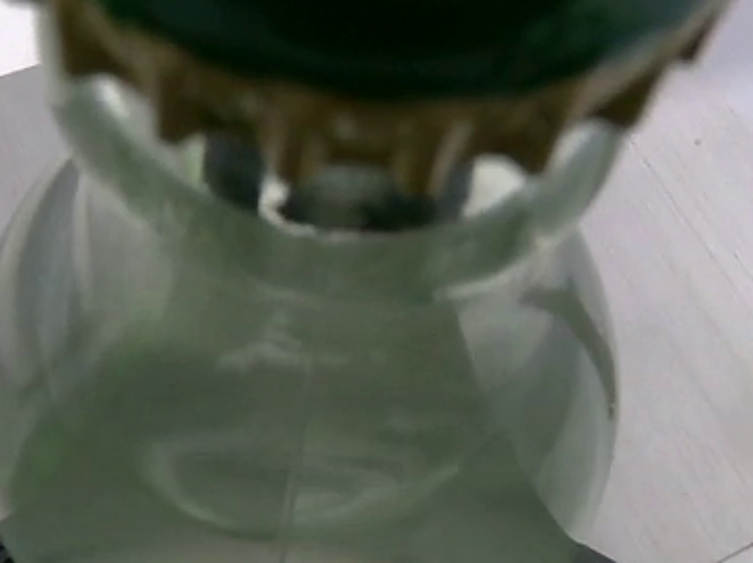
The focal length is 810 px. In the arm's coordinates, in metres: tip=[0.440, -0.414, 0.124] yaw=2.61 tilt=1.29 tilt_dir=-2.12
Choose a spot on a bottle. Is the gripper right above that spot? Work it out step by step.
Bottle: at (291, 374)
Spot straight below the gripper: (284, 536)
Error right in the image ~ -0.002 m
Error up in the image ~ -0.014 m, ignoring height (the point only appears above the landing spot because of the viewpoint)
Image right, in the arm's axes = (cos(yaw), sin(yaw)) = (cos(2.61), sin(2.61)) = (-0.862, 0.507)
Image up, in the arm's axes = (-sin(yaw), cos(yaw)) = (-0.507, -0.862)
Move = error right * image right + error up * image up = -0.002 * (-0.862, 0.507) + (-0.014) * (-0.507, -0.862) = (0.009, 0.011) m
Goal = tip + move = (0.440, -0.414) + (0.009, 0.011) = (0.449, -0.403) m
Length of the move = sqrt(0.009**2 + 0.011**2) = 0.014 m
Lined up (within 0.02 m)? 0.014 < 0.02, so yes
